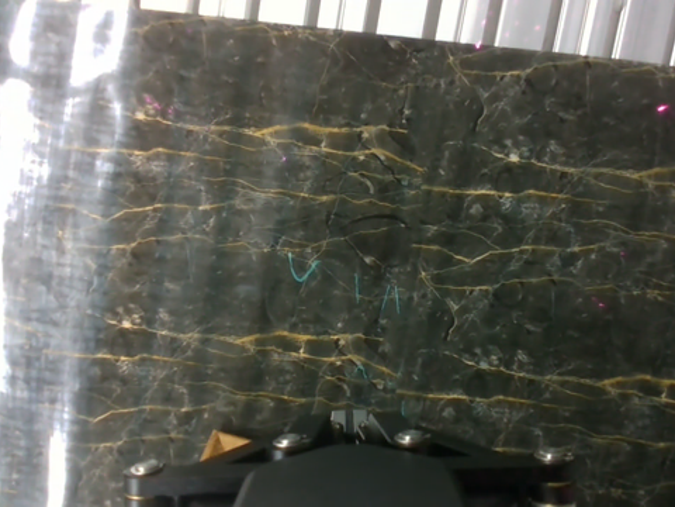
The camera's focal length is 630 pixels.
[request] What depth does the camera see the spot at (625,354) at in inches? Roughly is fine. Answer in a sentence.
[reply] It's about 17 inches away.
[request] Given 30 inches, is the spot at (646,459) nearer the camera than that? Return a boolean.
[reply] true
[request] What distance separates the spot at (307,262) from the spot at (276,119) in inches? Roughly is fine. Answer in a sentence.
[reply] My estimate is 4 inches.
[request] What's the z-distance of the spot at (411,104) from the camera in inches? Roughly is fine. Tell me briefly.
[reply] Depth: 17 inches.
